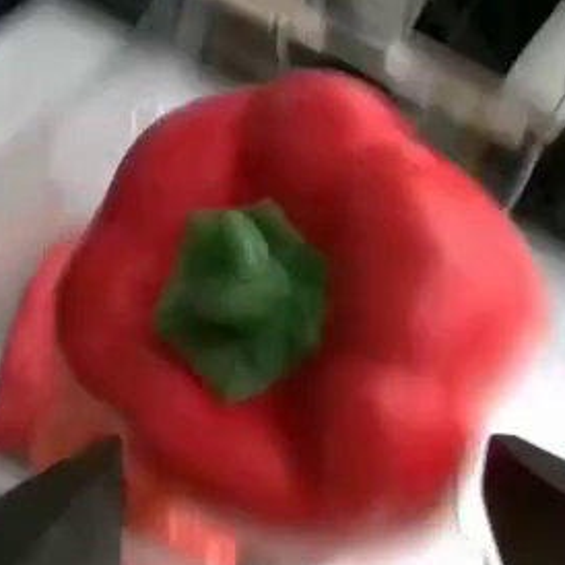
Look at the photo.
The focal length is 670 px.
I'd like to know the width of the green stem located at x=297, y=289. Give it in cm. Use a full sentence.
The real-world width of the green stem located at x=297, y=289 is close to 2.3 centimetres.
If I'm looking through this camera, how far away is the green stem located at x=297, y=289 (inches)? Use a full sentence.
From the lens, the green stem located at x=297, y=289 is about 3.5 inches away.
